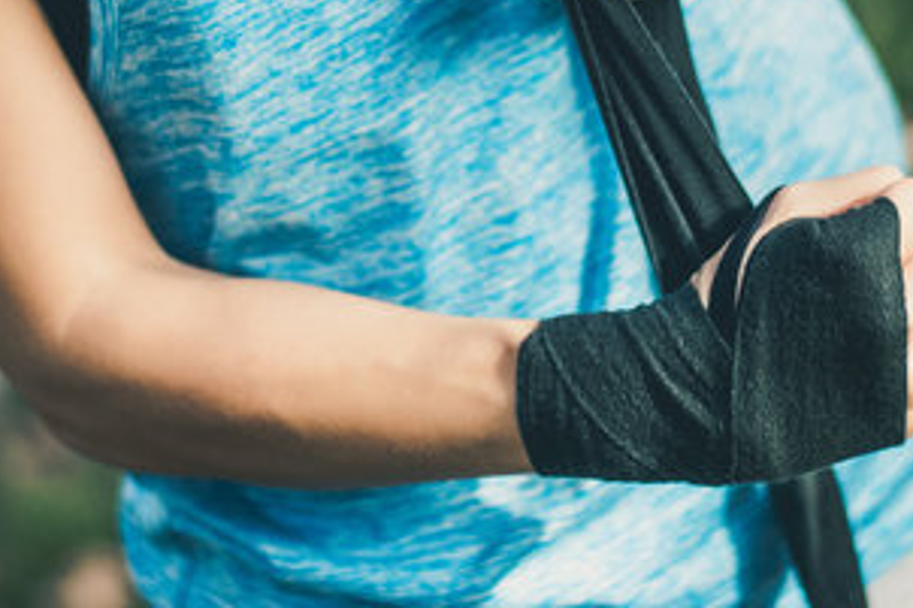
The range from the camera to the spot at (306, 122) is 104.0 cm.
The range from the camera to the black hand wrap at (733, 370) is 92.2 cm.
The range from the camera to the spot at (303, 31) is 102.5 cm.
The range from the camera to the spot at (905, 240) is 93.2 cm.
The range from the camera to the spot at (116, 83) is 103.6 cm.
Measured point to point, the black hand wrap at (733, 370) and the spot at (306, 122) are 21.5 cm apart.
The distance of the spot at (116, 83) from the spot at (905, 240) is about 32.1 cm.
